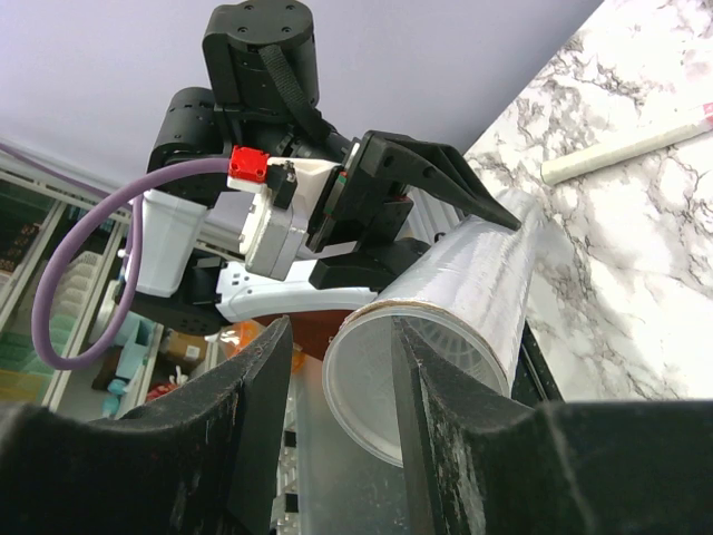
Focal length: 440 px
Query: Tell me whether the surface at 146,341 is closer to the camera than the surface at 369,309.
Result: No
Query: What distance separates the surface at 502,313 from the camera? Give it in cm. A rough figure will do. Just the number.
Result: 20
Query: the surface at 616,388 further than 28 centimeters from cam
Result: Yes
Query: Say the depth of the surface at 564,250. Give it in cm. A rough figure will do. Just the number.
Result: 48
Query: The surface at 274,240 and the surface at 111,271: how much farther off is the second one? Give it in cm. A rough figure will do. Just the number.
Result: 212
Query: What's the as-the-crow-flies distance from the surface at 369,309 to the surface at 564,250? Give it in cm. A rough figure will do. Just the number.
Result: 37
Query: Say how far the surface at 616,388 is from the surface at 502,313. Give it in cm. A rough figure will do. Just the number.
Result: 26
